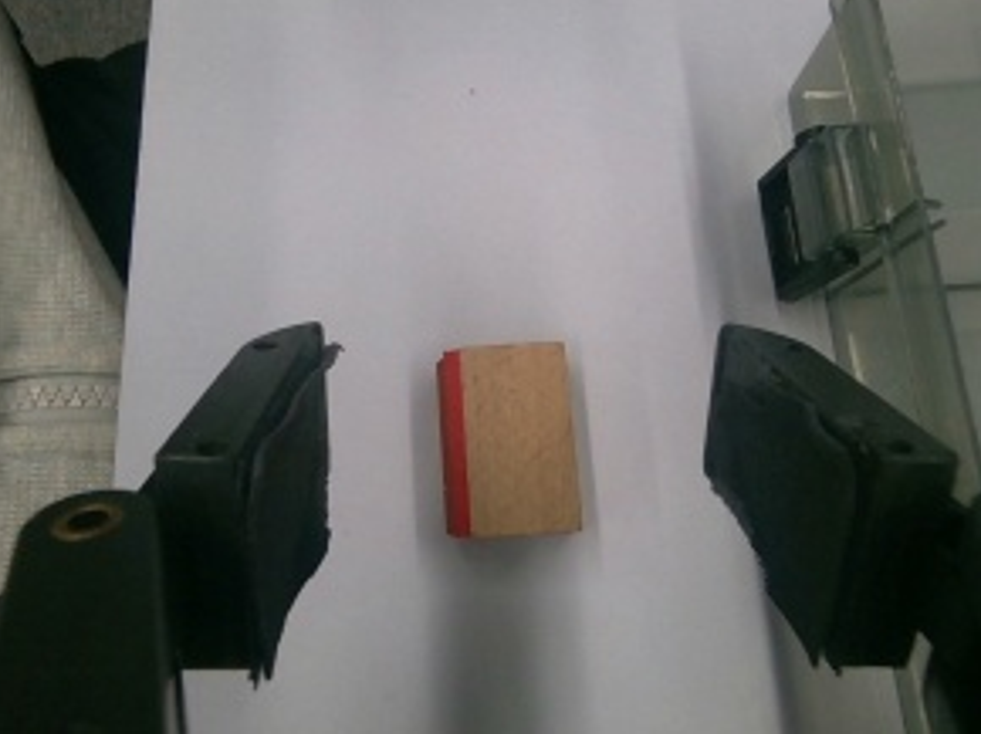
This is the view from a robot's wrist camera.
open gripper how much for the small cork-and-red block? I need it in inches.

1.0

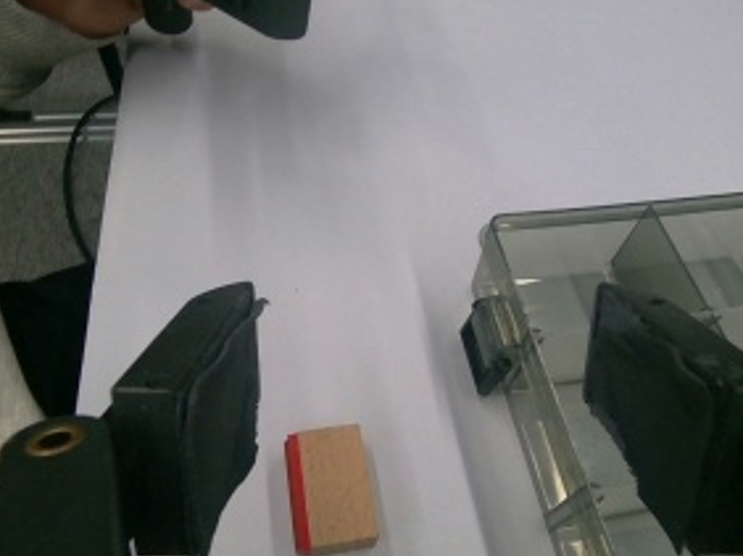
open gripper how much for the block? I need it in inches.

1.0

